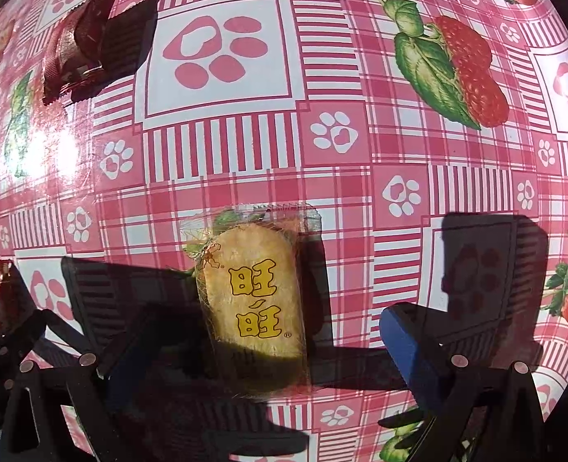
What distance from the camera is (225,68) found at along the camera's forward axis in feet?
0.290

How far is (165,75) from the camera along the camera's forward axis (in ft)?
0.285

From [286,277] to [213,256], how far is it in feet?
0.079

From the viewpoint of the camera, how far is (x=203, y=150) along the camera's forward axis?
94 mm

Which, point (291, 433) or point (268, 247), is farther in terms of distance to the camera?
point (291, 433)

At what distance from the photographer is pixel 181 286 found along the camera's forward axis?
3.97 inches

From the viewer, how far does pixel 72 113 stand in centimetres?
8.5

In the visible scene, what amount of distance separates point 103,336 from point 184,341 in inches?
2.00

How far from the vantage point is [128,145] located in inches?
3.58

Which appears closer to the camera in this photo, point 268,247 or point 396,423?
point 268,247

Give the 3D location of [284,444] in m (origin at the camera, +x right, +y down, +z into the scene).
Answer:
(0.002, 0.138, 0.121)

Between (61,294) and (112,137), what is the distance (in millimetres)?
92

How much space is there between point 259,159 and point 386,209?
0.056m

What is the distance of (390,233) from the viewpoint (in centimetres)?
10.3

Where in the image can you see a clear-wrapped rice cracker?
(254, 302)

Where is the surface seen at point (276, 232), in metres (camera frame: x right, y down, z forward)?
(-0.002, 0.001, 0.078)

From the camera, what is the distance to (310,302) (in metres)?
0.106
